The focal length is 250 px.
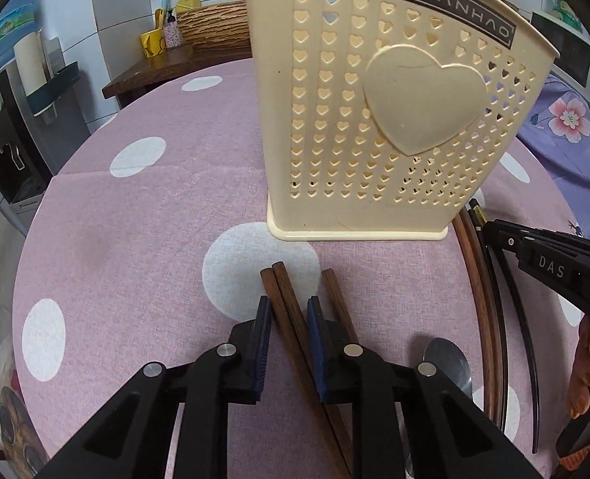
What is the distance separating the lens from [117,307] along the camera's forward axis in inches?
4.81

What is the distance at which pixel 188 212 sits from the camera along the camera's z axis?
166 mm

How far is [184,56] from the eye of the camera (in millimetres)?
483

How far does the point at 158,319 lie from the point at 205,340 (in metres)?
0.032

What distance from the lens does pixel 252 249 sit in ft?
0.494

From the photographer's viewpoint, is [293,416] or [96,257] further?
[96,257]

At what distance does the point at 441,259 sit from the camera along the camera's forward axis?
150mm

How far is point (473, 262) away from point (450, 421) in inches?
5.31

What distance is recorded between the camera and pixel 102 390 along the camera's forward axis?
0.091 meters

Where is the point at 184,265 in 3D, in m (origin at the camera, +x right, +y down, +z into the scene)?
(-0.069, 0.016, 0.142)

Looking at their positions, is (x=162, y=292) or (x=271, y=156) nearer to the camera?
(x=271, y=156)

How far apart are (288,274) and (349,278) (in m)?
0.036

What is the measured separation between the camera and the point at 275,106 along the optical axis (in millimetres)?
82

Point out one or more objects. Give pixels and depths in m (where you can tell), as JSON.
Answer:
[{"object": "water dispenser", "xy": [6, 135]}, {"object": "cream plastic utensil holder", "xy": [384, 115], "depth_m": 0.082}, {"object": "metal spoon", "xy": [449, 362], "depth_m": 0.094}]

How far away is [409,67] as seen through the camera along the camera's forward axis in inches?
2.48

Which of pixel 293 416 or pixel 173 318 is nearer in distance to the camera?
pixel 293 416

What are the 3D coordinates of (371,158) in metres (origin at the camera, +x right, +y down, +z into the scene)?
(0.035, -0.037, 0.104)

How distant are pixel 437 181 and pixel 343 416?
0.434ft
